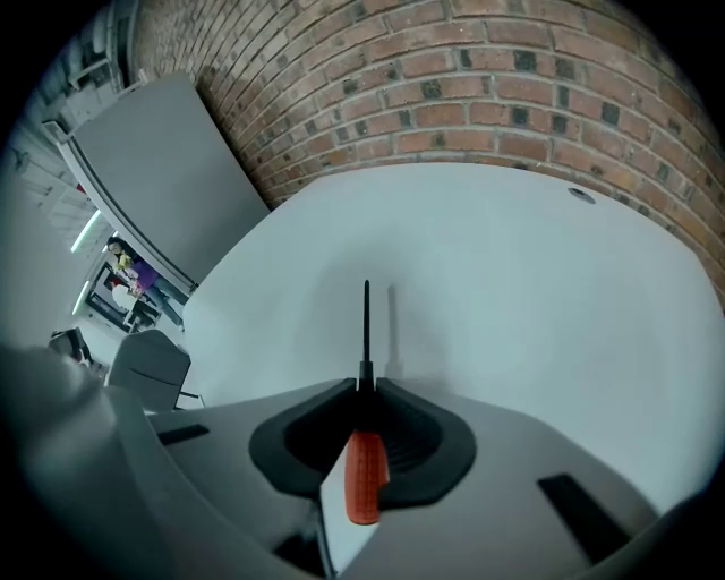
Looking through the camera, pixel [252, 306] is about 0.22 m away.
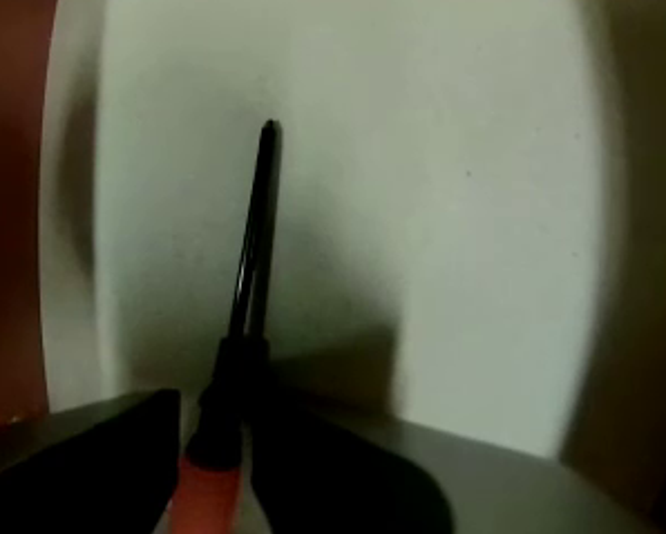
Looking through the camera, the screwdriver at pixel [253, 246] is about 0.09 m away.
